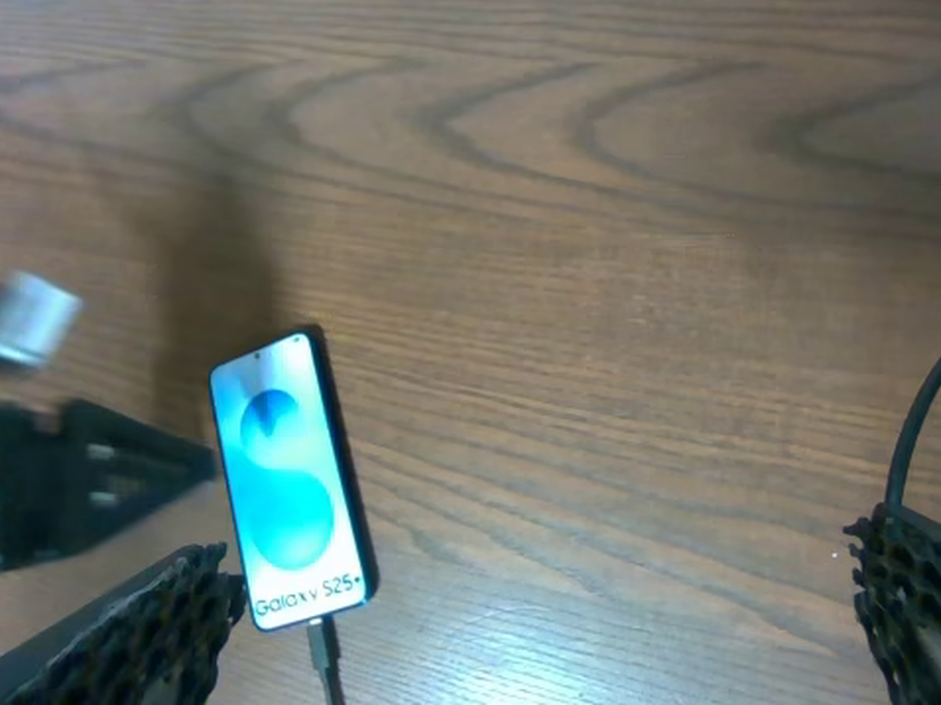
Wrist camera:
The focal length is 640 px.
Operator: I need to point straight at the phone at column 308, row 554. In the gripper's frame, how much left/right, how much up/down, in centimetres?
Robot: Left: 11.5 cm and down: 17.6 cm.
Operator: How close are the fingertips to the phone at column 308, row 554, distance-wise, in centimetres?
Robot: 28.7 cm.
